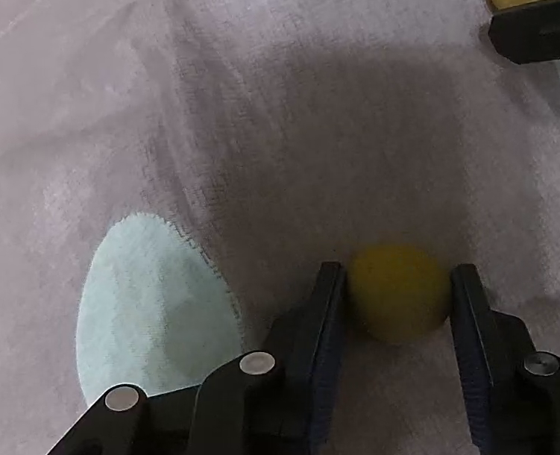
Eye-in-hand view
From the lens, the spot at pixel (105, 79) is about 16.1 cm away.
The estimated depth of the spot at pixel (396, 91) from the camera is 13.6 cm.
The spot at pixel (165, 14) is at a depth of 14.4 cm.
Measured from the camera, the farther of the spot at pixel (537, 264) and the spot at pixel (59, 347) is the spot at pixel (59, 347).
The distance from the camera to the spot at pixel (483, 121) is 13.0 cm.
The camera sees the spot at pixel (124, 303) at a depth of 13.1 cm.
